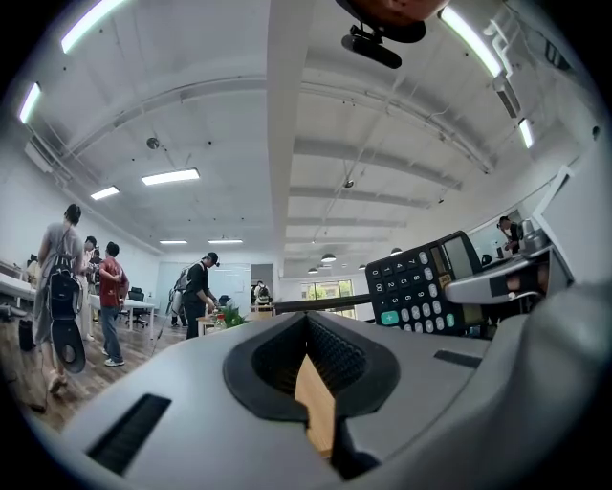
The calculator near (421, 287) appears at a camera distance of 0.15 meters.
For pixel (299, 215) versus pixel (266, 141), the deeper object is pixel (299, 215).
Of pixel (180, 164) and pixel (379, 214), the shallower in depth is pixel (180, 164).
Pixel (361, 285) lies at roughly 7.13 meters from the camera.
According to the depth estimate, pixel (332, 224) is 5.77 meters from the camera.
